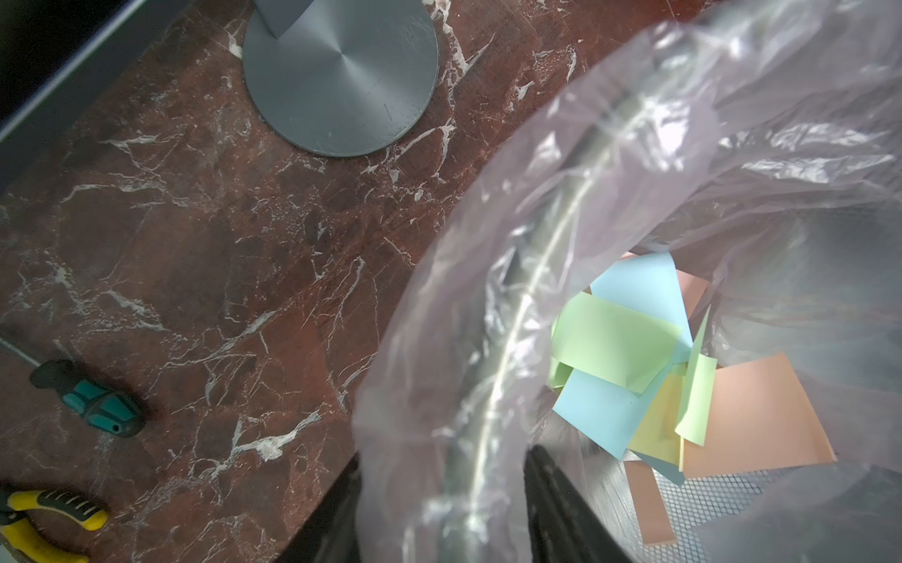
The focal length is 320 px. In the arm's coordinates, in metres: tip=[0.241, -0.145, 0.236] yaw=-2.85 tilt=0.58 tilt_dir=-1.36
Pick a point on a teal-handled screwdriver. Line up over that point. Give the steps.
Teal-handled screwdriver: at (92, 404)
Spot straight below the gripper: (438, 358)
Offset right in the picture ≈ -0.306 m
Offset up in the picture ≈ -0.030 m
Picture right, in the arm's axes = (cos(yaw), sin(yaw)) = (cos(-2.85), sin(-2.85)) = (-0.958, -0.287)
Picture up, in the arm's axes = (-sin(yaw), cos(yaw)) = (0.287, -0.958)
Move = offset right × picture right + offset up × picture up = -0.306 × (-0.958, -0.287) + (-0.030) × (0.287, -0.958) = (0.285, 0.117) m
Goal = tip + move = (0.241, -0.145) + (0.285, 0.117) = (0.526, -0.028) m
Distance to move = √(0.285² + 0.117²) = 0.308 m
Lined up before moving (within 0.02 m)? 0.308 ≥ 0.02, so no
